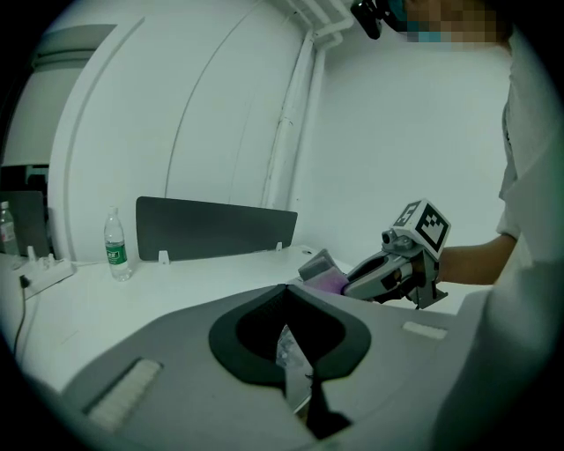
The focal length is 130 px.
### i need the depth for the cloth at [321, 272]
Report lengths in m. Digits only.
0.189

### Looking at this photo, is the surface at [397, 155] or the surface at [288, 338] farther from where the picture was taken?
surface at [397, 155]

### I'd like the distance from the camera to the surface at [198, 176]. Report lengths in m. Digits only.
0.525

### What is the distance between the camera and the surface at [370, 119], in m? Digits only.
0.705

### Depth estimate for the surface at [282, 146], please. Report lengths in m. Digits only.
0.690

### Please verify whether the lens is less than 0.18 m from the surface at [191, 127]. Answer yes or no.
no

